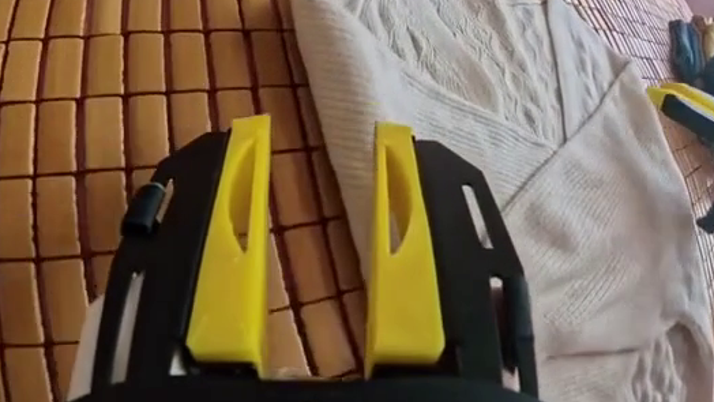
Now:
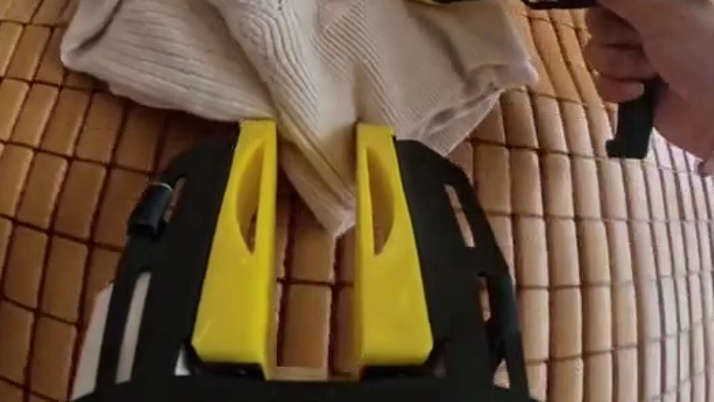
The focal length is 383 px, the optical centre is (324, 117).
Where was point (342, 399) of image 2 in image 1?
on the gripper
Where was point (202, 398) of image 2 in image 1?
on the gripper
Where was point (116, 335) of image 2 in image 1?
on the gripper
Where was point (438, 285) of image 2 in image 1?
on the gripper
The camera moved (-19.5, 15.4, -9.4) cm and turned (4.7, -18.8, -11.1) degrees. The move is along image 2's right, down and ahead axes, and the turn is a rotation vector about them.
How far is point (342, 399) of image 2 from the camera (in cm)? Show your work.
In image 1: it moves with the camera, so can't triangulate
Estimated depth ≈ 4.8 cm
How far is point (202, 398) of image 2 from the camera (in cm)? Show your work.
In image 1: it moves with the camera, so can't triangulate
Estimated depth ≈ 4.7 cm
